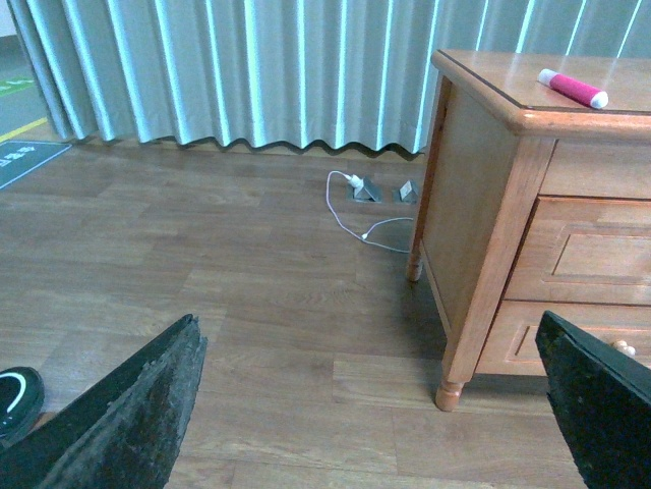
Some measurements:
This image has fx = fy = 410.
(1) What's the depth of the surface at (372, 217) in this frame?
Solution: 1.271 m
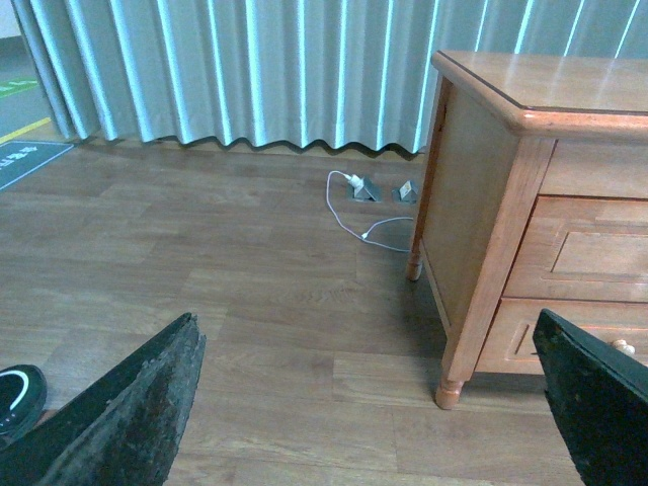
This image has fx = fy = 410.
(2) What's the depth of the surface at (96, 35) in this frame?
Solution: 1.478 m
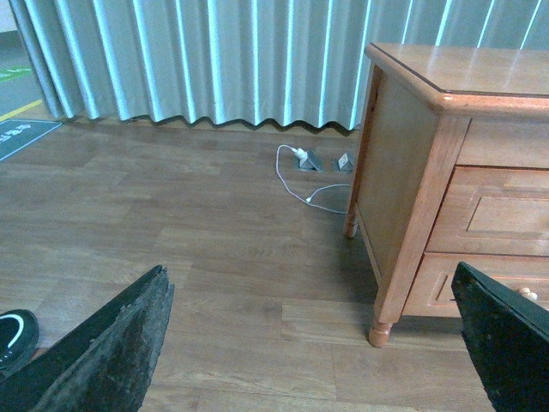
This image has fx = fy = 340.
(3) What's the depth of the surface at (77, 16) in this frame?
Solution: 1.445 m
